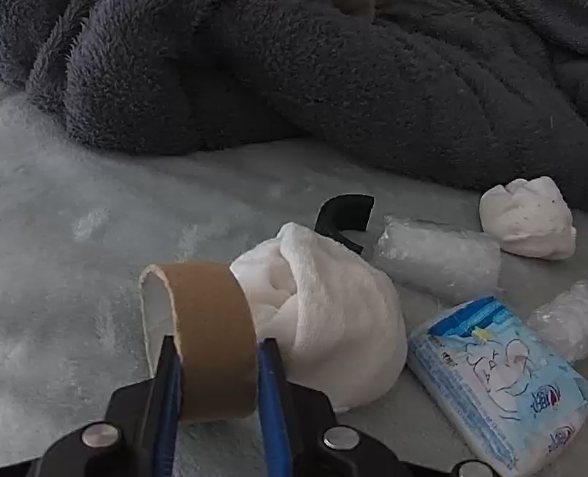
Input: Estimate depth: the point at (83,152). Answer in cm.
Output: 24.5 cm.
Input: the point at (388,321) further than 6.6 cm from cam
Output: Yes.
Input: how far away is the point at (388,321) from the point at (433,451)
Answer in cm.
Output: 5.0 cm.
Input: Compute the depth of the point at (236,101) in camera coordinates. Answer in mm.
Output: 276 mm.
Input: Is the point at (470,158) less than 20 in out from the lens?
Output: Yes.
